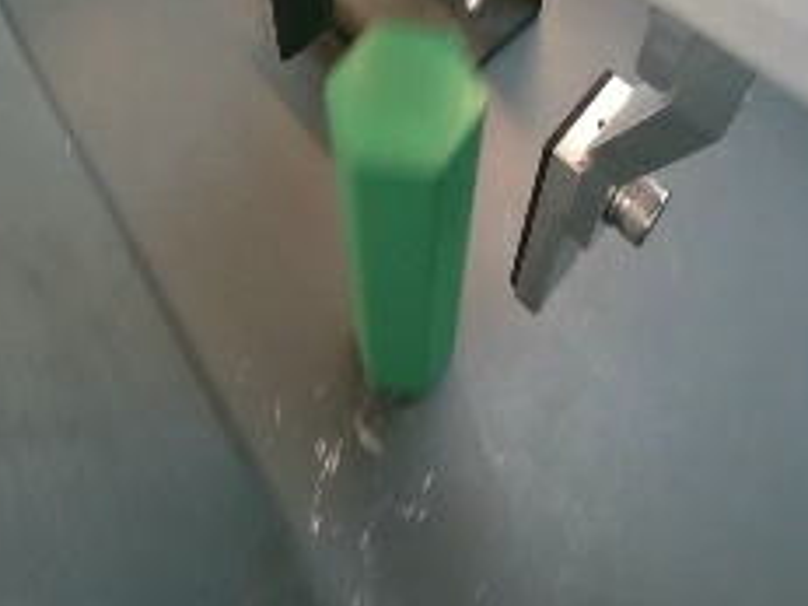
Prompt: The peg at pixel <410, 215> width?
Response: approx. 0.034 m

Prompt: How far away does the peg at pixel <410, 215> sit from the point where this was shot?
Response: approx. 0.138 m

